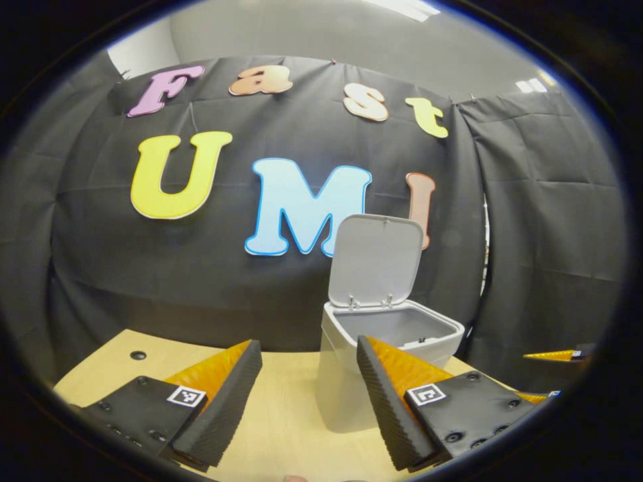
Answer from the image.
Of the two, the spot at pixel 216,367 and the spot at pixel 266,168, the one nearest the camera is the spot at pixel 216,367.
The spot at pixel 264,364 sits 519 millimetres from the camera.
Measured from the camera, the spot at pixel 316,161 is 656 millimetres away.
The spot at pixel 421,217 and the spot at pixel 339,264 differ in depth, and the closer of them is the spot at pixel 339,264.
